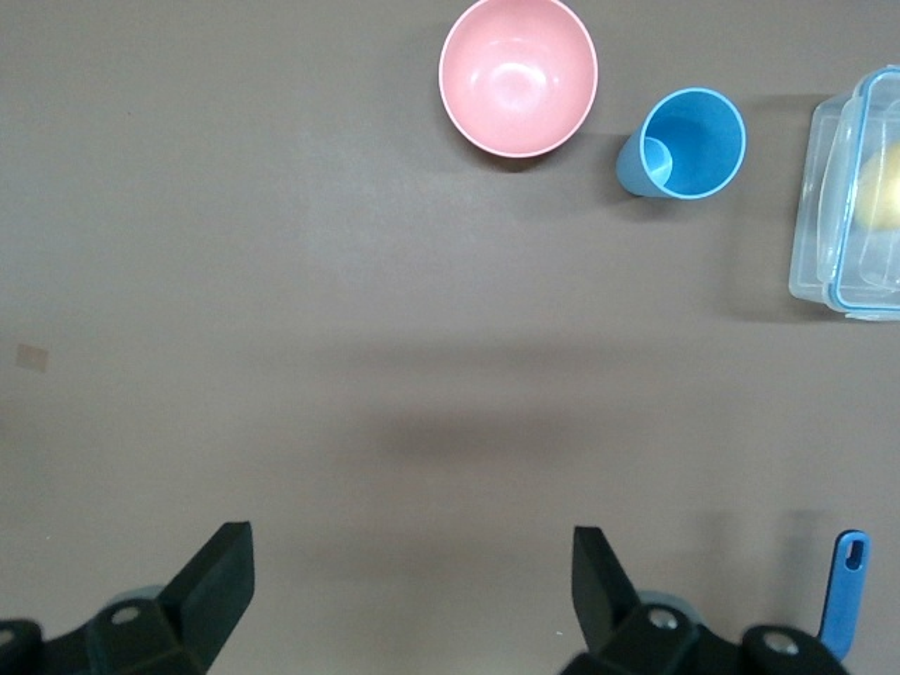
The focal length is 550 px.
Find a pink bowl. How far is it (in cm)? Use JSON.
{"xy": [516, 73], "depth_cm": 49.5}
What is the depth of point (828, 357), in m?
0.554
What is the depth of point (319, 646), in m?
0.595
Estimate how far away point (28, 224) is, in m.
0.522
